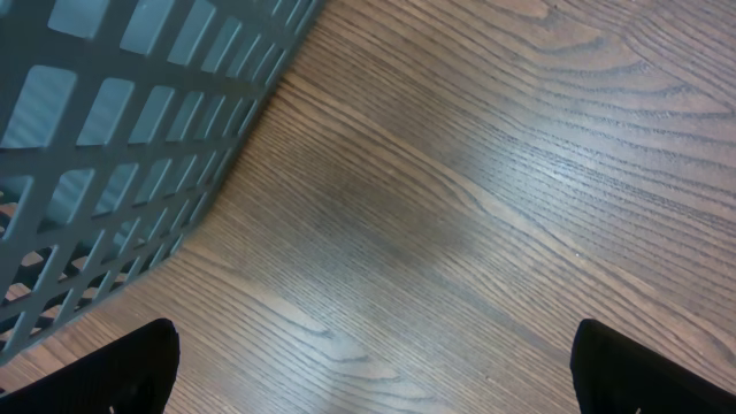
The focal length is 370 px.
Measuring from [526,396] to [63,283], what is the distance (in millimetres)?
311

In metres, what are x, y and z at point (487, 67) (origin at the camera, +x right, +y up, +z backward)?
(0.081, 0.097, -0.255)

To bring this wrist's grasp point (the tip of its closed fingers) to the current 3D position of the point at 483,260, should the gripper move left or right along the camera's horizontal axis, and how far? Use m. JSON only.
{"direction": "right", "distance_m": 0.086}

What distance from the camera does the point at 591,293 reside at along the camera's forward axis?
268 mm

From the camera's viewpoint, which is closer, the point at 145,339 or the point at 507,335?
the point at 145,339

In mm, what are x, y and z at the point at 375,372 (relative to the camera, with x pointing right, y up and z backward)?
(5, -135, -307)

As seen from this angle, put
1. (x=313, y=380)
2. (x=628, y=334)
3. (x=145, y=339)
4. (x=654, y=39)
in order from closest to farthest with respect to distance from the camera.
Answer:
(x=145, y=339) < (x=654, y=39) < (x=628, y=334) < (x=313, y=380)

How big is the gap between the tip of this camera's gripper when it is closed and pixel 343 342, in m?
0.226

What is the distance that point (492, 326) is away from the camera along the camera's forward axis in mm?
284

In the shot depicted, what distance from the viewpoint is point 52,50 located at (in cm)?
10.7

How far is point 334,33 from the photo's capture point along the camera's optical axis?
26.8 centimetres

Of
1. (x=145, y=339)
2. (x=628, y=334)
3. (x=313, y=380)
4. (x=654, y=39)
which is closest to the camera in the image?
(x=145, y=339)

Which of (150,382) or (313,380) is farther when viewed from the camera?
(313,380)

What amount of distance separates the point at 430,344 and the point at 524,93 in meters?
0.199

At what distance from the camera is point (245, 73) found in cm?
22.3

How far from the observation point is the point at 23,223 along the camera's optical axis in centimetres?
13.4

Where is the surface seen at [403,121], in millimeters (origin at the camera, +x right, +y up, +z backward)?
(24, 63, -270)

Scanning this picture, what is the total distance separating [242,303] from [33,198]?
0.202 m

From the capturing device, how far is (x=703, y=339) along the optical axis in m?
0.260

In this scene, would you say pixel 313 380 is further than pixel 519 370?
Yes

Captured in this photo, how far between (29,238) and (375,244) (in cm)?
20.0

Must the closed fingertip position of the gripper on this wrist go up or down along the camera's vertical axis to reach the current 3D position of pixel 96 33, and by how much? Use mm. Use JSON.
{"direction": "up", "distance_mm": 89}

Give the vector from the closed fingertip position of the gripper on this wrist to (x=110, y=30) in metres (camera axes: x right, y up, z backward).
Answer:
(-0.083, 0.092, -0.025)

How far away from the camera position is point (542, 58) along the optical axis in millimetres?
249

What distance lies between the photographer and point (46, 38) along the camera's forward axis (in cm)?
10.4

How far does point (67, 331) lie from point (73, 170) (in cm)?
29.1

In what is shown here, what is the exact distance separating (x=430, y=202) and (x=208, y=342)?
0.754 feet
